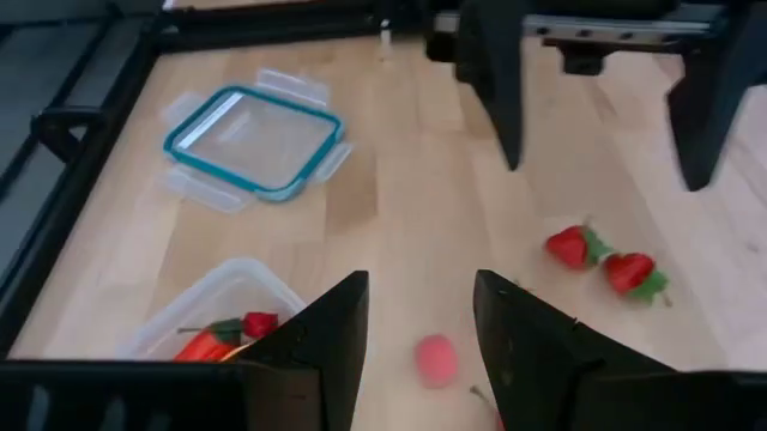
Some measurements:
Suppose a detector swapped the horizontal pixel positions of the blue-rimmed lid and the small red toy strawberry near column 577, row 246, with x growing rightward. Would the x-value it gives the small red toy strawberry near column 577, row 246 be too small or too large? Too small
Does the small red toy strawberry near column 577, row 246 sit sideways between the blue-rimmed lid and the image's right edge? Yes
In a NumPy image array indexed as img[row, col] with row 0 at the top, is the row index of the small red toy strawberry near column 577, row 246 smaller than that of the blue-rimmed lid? No
